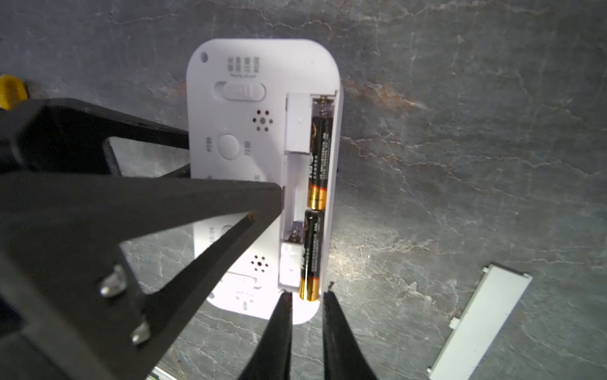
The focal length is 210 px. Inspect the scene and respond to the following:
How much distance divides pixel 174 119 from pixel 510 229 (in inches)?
9.46

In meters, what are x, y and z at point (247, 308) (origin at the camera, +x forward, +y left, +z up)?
(0.123, 0.033, -0.067)

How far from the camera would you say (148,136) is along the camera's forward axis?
12.0 cm

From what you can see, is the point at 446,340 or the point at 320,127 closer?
the point at 320,127

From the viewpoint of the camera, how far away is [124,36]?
155mm

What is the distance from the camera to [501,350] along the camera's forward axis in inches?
5.90

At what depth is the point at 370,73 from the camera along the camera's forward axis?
131 mm

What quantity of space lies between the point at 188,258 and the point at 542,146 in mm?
257

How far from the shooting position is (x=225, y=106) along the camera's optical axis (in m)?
0.101

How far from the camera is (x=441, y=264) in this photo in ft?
0.478

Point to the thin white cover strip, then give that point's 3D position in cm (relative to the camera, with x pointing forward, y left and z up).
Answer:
(476, 322), at (14.6, -11.8, -8.8)

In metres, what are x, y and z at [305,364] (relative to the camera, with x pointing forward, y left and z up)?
(0.183, -0.001, -0.144)

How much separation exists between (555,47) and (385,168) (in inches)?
4.06

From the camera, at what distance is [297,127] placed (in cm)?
9.7

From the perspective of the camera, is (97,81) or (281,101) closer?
(281,101)

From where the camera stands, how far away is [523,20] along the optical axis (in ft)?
0.372

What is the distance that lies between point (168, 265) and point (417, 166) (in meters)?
0.214

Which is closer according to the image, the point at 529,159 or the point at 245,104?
the point at 245,104
